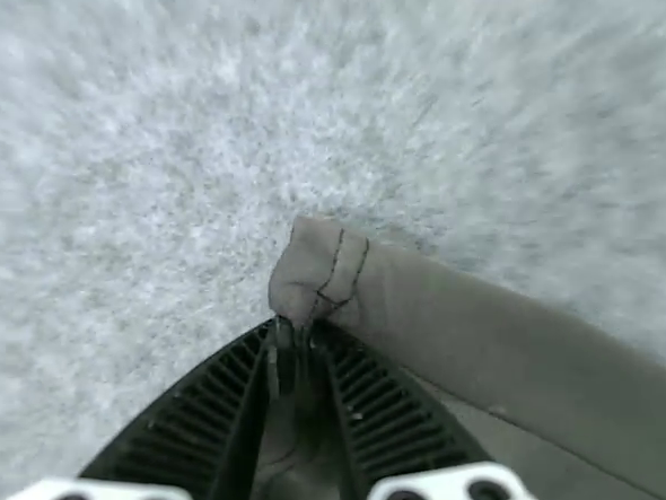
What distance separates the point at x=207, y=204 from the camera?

0.134 metres

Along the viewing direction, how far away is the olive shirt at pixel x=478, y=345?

0.136 metres

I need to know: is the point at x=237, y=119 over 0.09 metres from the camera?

yep

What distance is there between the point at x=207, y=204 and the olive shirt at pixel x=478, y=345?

0.080 metres

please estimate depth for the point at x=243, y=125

0.129 metres

